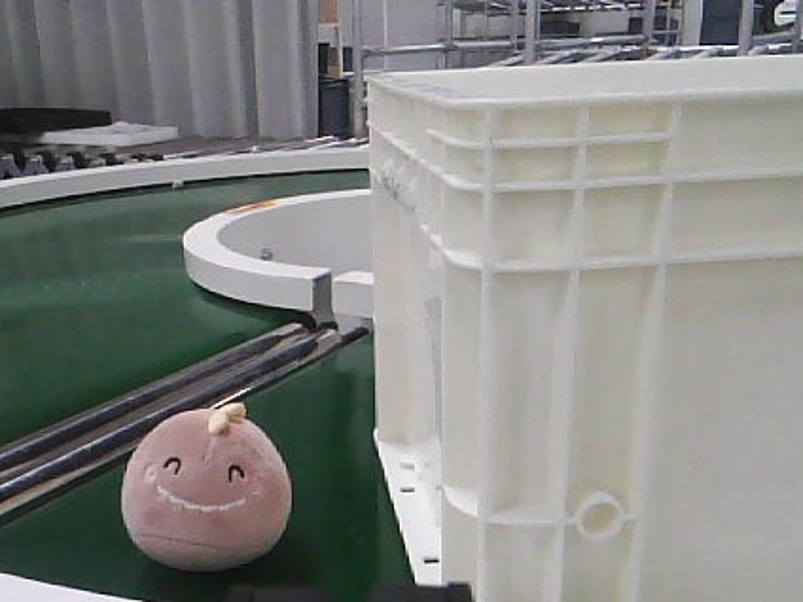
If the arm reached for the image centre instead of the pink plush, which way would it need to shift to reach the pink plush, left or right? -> left
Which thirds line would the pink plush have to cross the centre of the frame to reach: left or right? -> right
